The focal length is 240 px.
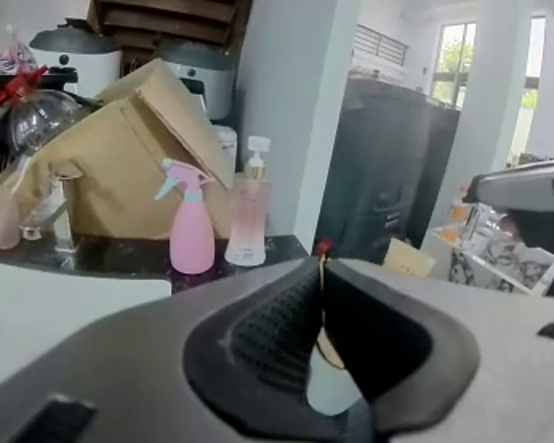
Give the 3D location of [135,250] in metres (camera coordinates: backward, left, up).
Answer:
(-0.507, 0.297, -0.072)

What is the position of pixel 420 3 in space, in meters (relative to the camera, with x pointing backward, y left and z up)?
(-0.936, -0.898, 1.355)

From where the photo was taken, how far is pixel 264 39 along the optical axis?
131.8cm

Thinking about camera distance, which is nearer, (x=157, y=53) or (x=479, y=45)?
(x=479, y=45)

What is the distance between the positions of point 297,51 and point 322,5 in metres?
0.24

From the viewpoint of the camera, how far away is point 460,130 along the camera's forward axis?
966 mm

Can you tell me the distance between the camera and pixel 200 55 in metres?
1.19

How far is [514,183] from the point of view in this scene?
0.467 feet

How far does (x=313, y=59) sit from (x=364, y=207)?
0.67 meters

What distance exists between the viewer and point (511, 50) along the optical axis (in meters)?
0.59

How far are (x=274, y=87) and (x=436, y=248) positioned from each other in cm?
106.9

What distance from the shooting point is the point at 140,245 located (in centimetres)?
52.0

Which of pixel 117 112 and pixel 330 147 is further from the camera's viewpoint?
pixel 330 147

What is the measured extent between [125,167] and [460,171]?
4.507 ft

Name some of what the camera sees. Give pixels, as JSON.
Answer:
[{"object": "cup", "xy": [332, 378]}]

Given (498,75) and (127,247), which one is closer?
(127,247)

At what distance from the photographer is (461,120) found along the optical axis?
945mm

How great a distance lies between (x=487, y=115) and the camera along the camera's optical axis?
0.81m
